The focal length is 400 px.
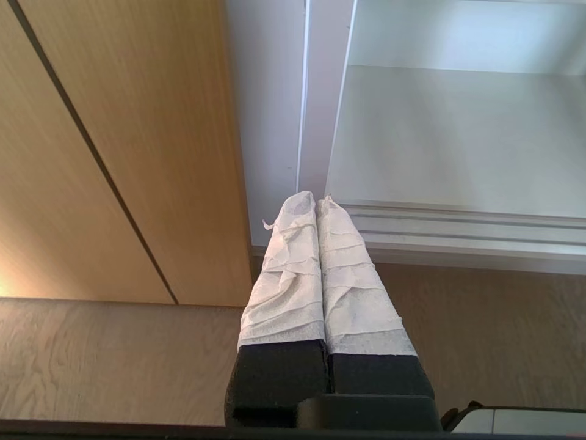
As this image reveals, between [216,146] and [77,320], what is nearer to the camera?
[216,146]

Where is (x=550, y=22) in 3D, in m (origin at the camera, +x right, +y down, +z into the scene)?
(0.644, -0.495, 1.044)

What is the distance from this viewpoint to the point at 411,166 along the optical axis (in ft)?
3.104

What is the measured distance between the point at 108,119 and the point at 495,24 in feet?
3.415

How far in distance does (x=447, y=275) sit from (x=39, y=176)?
30.47 inches

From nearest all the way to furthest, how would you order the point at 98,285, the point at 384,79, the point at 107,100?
the point at 107,100 → the point at 98,285 → the point at 384,79

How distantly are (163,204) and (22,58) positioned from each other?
0.217 m

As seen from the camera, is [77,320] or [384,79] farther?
[384,79]

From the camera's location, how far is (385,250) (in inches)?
33.44

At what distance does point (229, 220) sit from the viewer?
0.532m

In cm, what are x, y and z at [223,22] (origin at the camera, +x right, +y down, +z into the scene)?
(-5.4, -15.0, 30.3)

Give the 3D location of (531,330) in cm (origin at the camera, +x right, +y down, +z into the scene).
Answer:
(47.6, 22.1, 82.0)

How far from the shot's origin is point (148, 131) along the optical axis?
395 millimetres

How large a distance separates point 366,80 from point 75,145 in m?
0.882

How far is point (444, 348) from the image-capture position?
31.03 inches

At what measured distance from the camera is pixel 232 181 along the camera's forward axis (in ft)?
1.512

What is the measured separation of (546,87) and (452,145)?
1.263 ft

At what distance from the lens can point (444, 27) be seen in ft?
3.470

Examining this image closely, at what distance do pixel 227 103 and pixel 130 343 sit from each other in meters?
0.579

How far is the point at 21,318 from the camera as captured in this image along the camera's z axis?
2.521ft

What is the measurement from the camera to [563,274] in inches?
35.16

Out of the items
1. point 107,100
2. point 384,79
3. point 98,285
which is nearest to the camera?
point 107,100

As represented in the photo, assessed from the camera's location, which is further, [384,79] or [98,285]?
[384,79]
